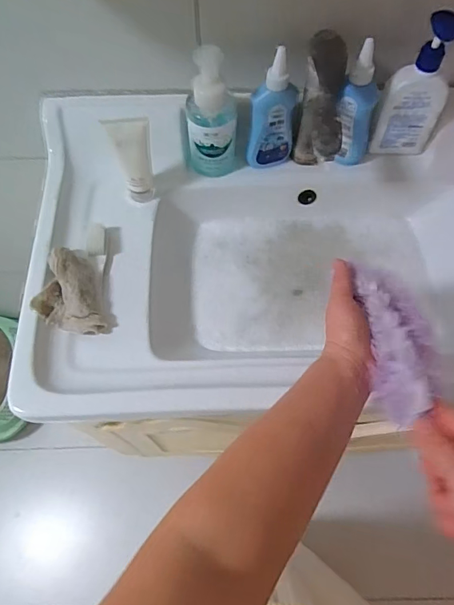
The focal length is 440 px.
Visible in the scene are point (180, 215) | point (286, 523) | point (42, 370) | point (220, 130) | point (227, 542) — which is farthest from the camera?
point (180, 215)

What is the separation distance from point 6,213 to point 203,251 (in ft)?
3.208

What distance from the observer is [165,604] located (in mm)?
229

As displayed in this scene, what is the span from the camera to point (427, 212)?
27.74 inches

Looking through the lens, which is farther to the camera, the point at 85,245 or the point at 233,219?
the point at 233,219

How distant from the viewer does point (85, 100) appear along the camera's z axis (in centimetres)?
65.2

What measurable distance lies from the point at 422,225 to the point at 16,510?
1367mm

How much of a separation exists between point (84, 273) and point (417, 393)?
16.94 inches

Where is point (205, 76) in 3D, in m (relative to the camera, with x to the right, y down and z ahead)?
(-0.027, -0.286, 0.553)

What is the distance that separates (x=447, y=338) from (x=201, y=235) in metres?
0.416

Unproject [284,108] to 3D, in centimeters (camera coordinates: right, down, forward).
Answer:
(7.8, -26.5, 59.6)

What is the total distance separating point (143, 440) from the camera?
0.741 meters

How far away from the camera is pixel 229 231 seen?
72.3 cm

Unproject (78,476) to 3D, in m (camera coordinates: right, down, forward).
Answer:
(-0.475, 0.556, 1.399)

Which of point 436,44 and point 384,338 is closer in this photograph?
point 384,338

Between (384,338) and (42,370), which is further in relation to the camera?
(42,370)

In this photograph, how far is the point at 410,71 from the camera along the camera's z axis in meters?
0.577

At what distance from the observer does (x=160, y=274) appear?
25.22 inches

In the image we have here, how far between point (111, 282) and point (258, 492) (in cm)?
39.9

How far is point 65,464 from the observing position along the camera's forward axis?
137.4 centimetres

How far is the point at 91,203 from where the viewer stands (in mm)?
648

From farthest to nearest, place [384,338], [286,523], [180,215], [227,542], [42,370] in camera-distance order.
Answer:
[180,215] → [42,370] → [384,338] → [286,523] → [227,542]

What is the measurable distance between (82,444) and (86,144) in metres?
1.006
